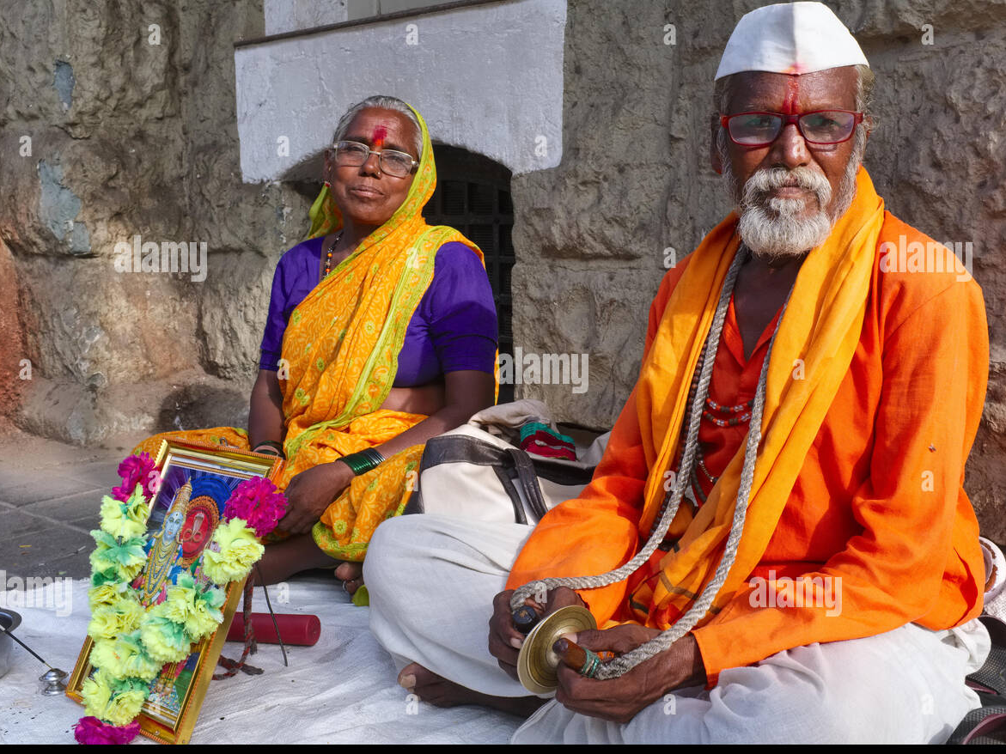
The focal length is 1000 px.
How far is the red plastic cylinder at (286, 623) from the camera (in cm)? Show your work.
Endpoints: (229, 628), (321, 631)
Real span ≈ 25.8 cm
Apparent span = √((321 − 229)² + (631 − 628)²) = 92 px
Distance from the camera = focal length × real span ÷ apparent span = 1000 × 25.8 ÷ 92 = 280.4 cm
